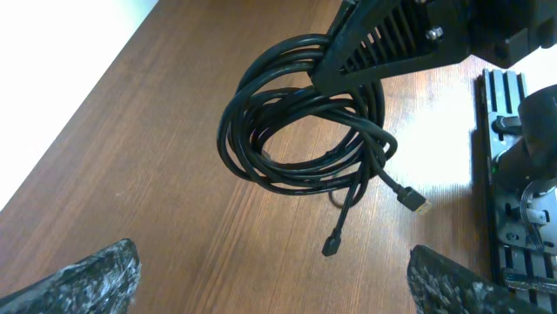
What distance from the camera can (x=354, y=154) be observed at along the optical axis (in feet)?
0.67

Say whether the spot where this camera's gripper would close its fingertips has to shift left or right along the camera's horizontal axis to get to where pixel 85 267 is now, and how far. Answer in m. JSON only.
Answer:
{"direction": "left", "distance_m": 0.048}

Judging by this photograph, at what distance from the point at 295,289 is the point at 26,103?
54.6 centimetres

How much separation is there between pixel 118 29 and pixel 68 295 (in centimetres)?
73.5

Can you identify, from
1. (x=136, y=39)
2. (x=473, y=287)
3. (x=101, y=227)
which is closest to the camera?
(x=473, y=287)

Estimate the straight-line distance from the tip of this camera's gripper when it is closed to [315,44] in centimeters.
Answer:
11.2

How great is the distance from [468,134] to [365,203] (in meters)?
0.21

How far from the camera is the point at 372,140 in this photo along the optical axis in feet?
0.62

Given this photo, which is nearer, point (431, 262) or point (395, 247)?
point (431, 262)

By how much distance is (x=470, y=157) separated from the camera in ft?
1.40

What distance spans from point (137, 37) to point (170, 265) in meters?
0.55

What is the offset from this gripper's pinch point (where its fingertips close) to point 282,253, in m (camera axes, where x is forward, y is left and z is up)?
(0.295, -0.005, -0.098)

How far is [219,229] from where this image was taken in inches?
16.40

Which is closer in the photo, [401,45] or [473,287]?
[473,287]

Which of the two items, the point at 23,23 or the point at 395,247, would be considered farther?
the point at 23,23

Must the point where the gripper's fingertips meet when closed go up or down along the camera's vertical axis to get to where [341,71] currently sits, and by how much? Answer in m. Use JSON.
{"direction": "up", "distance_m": 0.081}

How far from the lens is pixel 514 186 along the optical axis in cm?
35.9

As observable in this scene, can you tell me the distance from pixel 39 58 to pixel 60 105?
0.286ft

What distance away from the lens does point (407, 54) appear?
0.494 ft

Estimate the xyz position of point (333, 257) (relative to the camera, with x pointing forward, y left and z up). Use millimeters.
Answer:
(379, -73, -134)

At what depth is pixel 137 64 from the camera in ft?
2.04

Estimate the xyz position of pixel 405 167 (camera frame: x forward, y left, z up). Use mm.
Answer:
(431, -193, -14)

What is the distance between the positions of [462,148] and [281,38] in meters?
0.41

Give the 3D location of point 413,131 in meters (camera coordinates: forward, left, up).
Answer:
(0.460, -0.220, 0.043)

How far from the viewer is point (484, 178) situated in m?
0.41

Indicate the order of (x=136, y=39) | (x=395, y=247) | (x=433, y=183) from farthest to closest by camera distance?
(x=136, y=39), (x=433, y=183), (x=395, y=247)

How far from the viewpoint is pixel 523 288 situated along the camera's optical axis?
31.6cm
